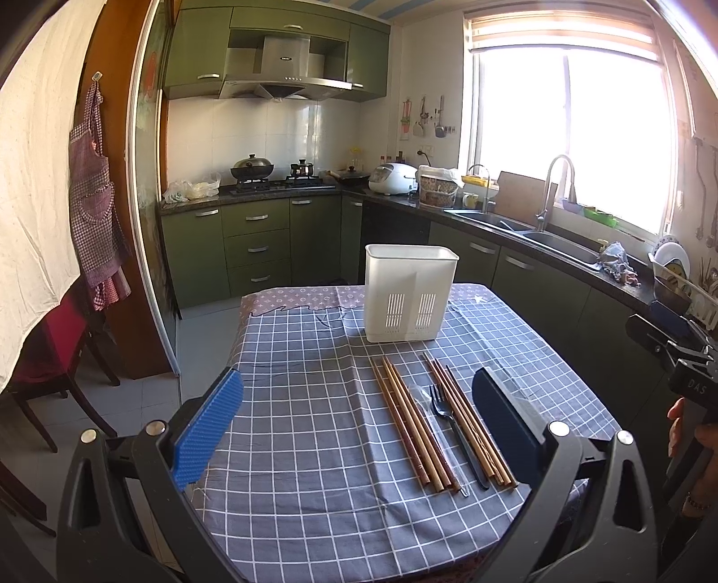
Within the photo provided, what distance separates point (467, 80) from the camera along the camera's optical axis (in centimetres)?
137.5

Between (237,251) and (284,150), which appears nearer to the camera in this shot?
(237,251)

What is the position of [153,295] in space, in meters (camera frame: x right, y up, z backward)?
(-0.936, -0.009, -1.024)

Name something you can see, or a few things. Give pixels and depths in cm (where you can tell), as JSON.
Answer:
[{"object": "white slotted utensil holder", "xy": [411, 299], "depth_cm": 43.9}, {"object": "sink", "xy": [552, 238], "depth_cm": 109.7}, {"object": "dark red chair", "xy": [59, 359]}, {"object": "checked tablecloth", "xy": [310, 431], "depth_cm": 30.6}, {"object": "black plastic fork", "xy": [464, 447], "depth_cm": 28.4}]

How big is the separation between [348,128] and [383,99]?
0.444 meters

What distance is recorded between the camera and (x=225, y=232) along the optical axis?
5.316 feet

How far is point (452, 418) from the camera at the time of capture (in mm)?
326

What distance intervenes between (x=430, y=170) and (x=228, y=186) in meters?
1.546

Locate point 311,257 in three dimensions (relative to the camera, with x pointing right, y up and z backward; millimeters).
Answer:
(-343, 273, -2056)

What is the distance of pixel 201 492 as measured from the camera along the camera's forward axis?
204mm

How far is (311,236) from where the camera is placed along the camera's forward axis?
197.8 cm

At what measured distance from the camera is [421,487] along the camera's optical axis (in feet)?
0.784

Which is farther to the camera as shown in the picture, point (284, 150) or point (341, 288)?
point (284, 150)

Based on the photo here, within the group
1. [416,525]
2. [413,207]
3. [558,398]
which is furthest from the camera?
[413,207]

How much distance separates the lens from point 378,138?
2146mm

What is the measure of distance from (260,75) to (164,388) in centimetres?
200.1

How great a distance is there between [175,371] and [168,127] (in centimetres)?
177.2

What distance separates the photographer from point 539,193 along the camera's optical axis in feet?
3.926
